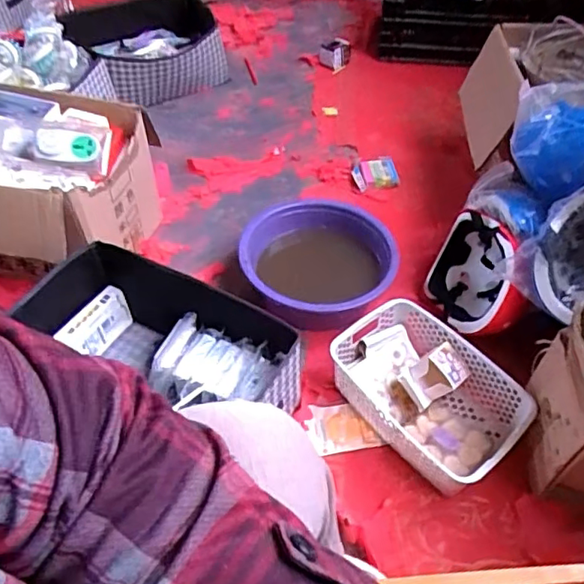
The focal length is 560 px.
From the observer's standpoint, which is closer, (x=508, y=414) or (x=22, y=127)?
(x=508, y=414)

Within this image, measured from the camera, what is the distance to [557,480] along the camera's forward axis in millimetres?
758

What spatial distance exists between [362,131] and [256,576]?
137.3 cm

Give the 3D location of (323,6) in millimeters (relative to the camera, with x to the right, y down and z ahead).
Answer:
(122, -1103, 2093)

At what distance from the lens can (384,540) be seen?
31.17 inches

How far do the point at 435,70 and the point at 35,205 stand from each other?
1.260m

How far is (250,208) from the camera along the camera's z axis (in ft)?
4.363

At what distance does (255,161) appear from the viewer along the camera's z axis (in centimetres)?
143.4

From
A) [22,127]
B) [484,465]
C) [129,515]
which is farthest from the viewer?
[22,127]

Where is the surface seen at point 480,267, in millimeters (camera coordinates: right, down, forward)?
(367, -48, 1065)

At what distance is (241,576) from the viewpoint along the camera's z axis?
0.278 m

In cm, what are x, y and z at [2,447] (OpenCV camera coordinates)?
(-12.0, 6.4, 24.2)

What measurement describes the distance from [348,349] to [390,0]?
119.4 cm

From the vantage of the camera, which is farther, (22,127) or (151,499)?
(22,127)

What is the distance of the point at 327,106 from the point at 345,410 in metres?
1.022

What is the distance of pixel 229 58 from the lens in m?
1.966

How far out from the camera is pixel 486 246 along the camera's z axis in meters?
0.995

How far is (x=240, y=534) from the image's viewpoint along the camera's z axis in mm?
293

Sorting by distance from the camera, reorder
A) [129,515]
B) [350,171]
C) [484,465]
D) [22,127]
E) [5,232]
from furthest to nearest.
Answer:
[350,171]
[22,127]
[5,232]
[484,465]
[129,515]

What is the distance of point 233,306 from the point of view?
90.2cm

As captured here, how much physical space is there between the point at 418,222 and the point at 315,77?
0.764m

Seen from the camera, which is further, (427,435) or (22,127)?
(22,127)

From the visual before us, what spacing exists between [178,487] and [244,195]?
1.128 meters
